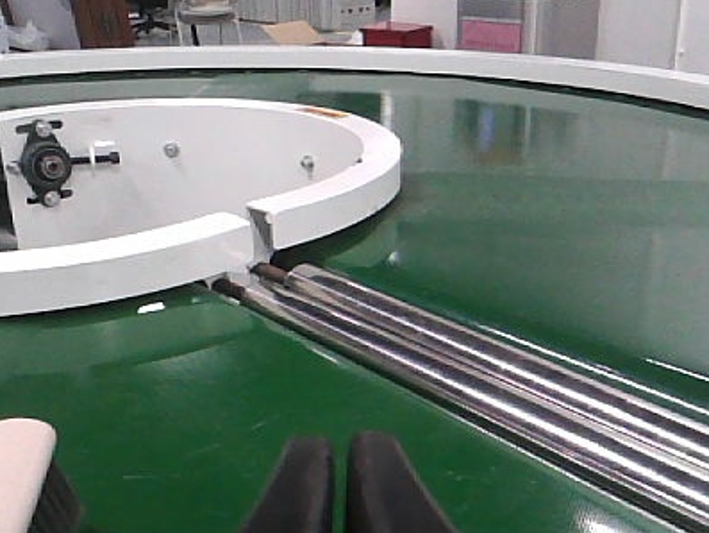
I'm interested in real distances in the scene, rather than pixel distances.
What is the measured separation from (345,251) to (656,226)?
274 millimetres

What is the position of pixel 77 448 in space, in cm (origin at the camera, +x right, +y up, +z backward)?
(-14.2, -9.3, -45.2)

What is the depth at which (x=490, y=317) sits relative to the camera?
1.977ft

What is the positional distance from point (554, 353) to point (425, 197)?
1.133 ft

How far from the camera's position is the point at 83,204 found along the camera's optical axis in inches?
44.80

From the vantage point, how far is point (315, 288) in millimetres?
654

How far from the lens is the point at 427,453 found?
440 millimetres

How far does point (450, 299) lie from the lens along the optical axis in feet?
2.07

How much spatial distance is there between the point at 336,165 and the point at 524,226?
0.29 meters

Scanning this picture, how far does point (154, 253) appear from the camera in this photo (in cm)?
62.2

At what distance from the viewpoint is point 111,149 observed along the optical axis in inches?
44.43

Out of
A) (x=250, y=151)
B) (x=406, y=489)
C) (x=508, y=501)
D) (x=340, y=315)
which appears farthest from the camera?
(x=250, y=151)

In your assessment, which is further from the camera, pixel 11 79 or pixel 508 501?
pixel 11 79

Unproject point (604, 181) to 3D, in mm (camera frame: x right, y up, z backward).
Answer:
(255, 87, -912)

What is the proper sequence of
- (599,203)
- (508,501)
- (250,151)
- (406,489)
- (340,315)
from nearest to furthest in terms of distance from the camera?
(406,489) < (508,501) < (340,315) < (599,203) < (250,151)

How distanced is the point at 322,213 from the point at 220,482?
0.34 m

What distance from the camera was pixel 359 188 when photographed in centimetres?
75.9

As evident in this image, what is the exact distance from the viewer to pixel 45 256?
2.000ft

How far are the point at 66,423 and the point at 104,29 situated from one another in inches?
69.75

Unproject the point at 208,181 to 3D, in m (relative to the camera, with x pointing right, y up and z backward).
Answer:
(-0.190, 0.111, -1.148)

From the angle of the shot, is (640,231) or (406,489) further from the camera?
(640,231)

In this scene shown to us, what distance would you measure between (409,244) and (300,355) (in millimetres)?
227

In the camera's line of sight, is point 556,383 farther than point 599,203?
No
